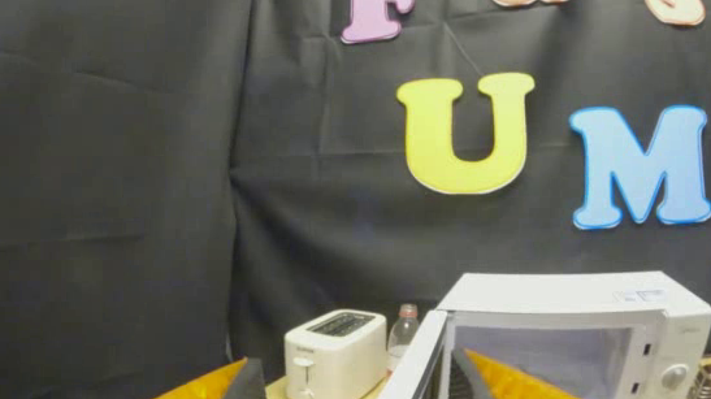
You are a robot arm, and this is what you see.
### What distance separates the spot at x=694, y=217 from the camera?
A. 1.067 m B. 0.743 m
B.

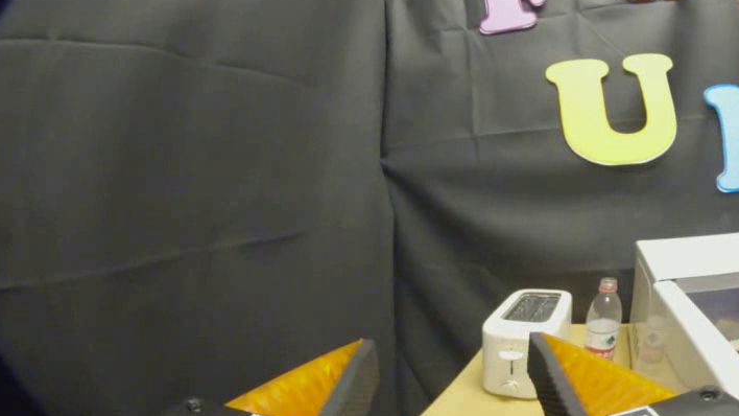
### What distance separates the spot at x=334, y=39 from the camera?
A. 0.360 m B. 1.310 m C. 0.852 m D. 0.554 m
C.

